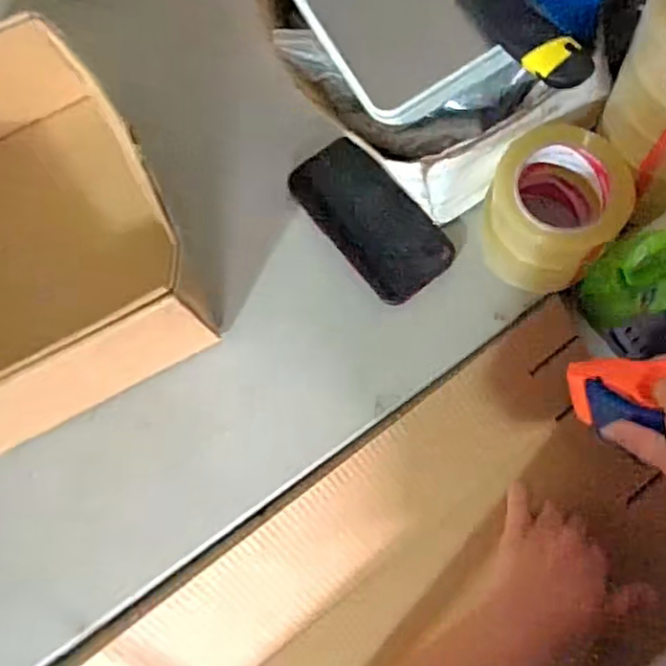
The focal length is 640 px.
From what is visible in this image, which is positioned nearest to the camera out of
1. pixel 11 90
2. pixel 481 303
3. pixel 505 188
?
pixel 505 188

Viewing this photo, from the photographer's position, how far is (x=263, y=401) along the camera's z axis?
0.55 metres

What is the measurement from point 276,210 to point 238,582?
326 mm

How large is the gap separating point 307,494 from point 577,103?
1.295 ft

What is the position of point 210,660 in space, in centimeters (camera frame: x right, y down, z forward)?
(-9.5, 27.0, 55.4)

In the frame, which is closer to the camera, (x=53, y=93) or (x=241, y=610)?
(x=241, y=610)

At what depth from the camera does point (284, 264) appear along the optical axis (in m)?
0.57

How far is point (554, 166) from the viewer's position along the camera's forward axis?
1.751 ft

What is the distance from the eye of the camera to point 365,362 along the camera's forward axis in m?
0.54

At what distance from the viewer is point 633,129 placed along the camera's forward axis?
0.46 m

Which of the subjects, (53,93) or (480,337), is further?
(53,93)

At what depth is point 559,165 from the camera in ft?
1.75

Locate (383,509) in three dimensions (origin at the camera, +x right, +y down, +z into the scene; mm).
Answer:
(47, 154, 557)

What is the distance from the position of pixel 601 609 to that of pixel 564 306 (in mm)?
250

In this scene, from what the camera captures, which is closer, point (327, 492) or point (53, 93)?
point (327, 492)

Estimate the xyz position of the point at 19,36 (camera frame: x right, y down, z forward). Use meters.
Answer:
(-0.261, -0.254, 0.611)

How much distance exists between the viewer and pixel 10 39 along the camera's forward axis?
610 mm

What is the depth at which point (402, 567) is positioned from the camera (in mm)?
586

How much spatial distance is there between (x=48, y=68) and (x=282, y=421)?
38.0 centimetres

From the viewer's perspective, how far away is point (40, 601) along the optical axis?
576 mm

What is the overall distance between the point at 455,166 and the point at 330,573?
0.36 metres

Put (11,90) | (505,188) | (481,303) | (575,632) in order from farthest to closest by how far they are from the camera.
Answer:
(11,90)
(481,303)
(505,188)
(575,632)

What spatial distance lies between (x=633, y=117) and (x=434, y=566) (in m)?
0.43
